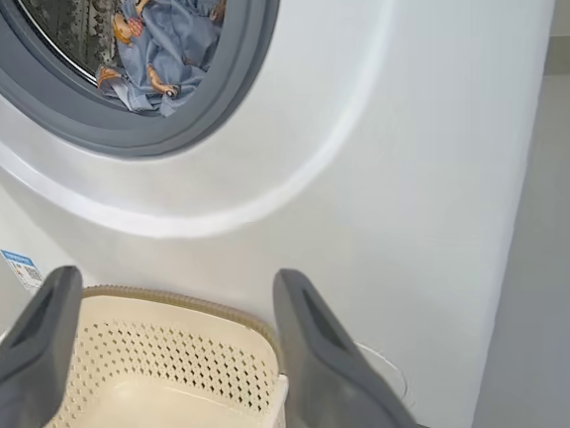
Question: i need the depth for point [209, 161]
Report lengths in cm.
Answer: It's about 37.3 cm away.

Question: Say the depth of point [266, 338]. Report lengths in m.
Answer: Maybe 0.427 m.

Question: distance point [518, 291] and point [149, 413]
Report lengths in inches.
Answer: About 16.5 in, straight-line.

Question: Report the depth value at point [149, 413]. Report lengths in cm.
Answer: I'd estimate 53.2 cm.

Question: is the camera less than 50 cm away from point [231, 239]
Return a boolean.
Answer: true

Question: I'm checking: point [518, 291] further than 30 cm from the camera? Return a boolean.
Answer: true

